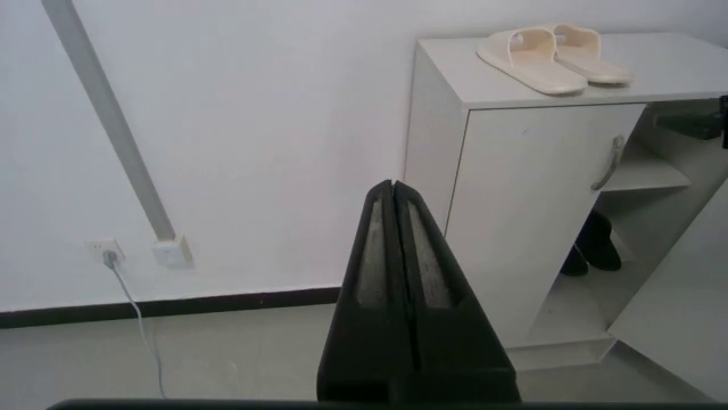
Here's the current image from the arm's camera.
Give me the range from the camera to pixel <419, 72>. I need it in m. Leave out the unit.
0.600
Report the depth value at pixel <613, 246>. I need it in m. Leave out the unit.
0.739
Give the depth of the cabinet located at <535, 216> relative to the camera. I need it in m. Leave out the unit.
0.546
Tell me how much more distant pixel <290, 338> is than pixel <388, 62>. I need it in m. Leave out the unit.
0.302
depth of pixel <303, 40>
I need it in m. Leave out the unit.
0.594
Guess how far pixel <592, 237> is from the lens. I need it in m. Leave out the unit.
0.772
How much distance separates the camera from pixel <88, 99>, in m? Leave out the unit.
0.604
